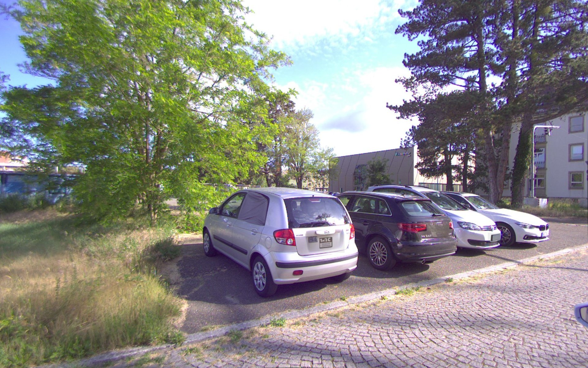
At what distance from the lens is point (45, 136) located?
574 cm

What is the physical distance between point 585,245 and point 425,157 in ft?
145

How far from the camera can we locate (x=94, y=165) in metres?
6.52

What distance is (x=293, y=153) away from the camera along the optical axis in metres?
48.7

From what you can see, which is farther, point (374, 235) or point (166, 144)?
point (166, 144)

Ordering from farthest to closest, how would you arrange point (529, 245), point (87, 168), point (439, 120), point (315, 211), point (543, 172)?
point (543, 172) → point (439, 120) → point (529, 245) → point (87, 168) → point (315, 211)

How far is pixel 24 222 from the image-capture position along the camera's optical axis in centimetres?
842

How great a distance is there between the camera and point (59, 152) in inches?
242

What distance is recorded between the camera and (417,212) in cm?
579

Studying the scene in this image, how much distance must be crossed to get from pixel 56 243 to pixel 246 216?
186 inches

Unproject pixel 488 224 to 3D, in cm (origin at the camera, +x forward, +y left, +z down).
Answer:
(755, -481, 92)

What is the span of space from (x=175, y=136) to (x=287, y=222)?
3.89 m

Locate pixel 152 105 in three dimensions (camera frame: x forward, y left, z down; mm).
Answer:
(5607, 2671, -1451)

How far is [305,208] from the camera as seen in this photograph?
5838 millimetres

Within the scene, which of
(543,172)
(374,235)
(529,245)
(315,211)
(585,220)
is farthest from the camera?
(543,172)

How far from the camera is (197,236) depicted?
8.16m

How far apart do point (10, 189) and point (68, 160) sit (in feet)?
35.4

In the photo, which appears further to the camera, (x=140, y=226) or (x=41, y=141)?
(x=140, y=226)

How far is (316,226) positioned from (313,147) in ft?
150

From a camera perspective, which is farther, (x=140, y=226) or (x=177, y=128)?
(x=140, y=226)

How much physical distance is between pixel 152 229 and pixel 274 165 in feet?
144

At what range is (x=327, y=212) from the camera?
5261 millimetres

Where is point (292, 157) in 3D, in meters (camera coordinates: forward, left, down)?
(46.57, 0.50, -4.21)
